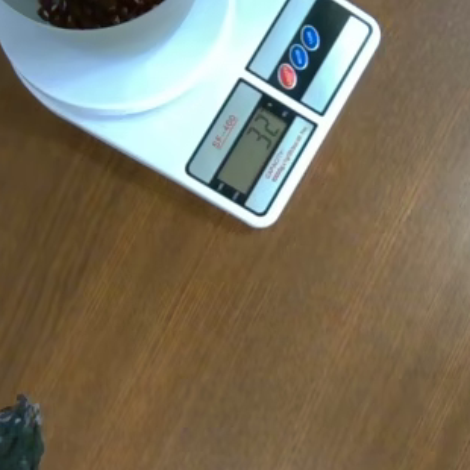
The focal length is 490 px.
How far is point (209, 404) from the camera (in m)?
0.301
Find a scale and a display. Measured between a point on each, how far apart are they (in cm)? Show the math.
Scale: at (208, 87), depth: about 29.7 cm
Display: at (266, 129), depth: about 30.0 cm
Gap across the image: about 4.3 cm
Depth gap = 30.0 - 29.7 = 0.3 cm
Straight-line distance = sqrt(gap across the image^2 + depth gap^2) = sqrt(4.3^2 + 0.3^2) = 4.3 cm
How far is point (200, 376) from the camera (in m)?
0.303
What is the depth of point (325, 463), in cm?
29.8
